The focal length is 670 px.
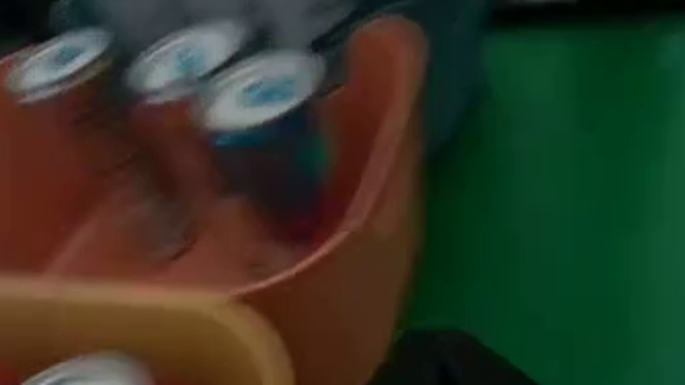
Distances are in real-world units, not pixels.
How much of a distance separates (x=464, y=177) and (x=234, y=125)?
183 millimetres

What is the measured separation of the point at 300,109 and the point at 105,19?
0.204 meters

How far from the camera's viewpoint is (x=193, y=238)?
0.389 m

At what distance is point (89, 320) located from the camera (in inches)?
9.43

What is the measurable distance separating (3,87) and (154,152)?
11.5 cm

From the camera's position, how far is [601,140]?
408 mm

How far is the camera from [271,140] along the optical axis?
0.277m

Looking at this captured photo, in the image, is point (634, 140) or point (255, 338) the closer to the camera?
point (255, 338)

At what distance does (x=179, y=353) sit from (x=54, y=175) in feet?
0.783

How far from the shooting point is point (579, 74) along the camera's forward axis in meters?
0.463

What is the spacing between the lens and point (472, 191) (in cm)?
40.2

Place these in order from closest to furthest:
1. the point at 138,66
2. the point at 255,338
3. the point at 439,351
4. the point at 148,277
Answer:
the point at 439,351, the point at 255,338, the point at 138,66, the point at 148,277

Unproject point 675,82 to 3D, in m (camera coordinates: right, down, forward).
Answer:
(0.218, -0.071, 0.432)

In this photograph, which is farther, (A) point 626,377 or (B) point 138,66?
(B) point 138,66

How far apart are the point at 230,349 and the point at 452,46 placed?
0.775 ft

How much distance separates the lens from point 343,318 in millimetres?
259

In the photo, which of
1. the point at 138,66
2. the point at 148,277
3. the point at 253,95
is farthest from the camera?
the point at 148,277

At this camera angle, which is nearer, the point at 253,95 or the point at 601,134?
the point at 253,95

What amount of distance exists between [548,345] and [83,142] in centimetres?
26.2

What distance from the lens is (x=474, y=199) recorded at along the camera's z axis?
39.7cm

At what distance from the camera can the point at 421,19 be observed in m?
0.361

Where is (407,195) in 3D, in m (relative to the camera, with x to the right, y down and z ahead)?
(0.030, 0.002, 0.303)

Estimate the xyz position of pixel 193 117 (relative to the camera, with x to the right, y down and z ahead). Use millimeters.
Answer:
(-69, -34, 314)
